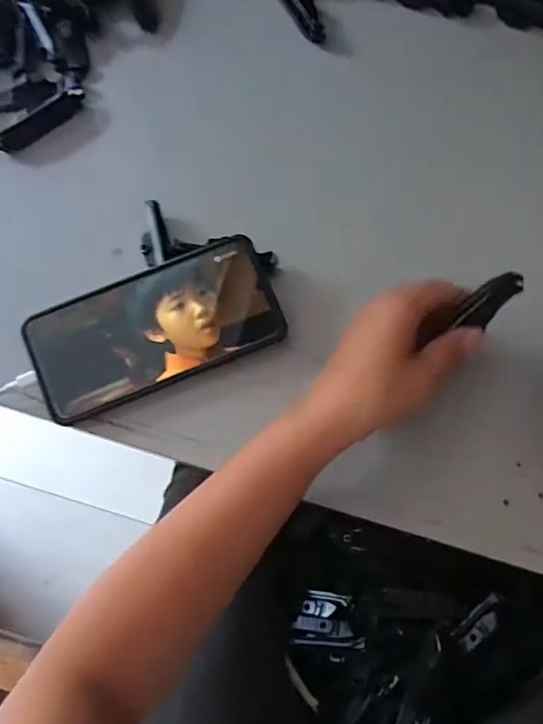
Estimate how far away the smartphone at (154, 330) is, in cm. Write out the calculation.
Opposite edges: (36, 376), (270, 281)
Real size across the view: about 17.6 cm
Size in pixels = sqrt((270 - 36)^2 + (376 - 281)^2) = 253 px
Focal length: about 540 px
Depth = focal length * real size / size in pixels = 540 * 17.6 / 253 = 37.6 cm
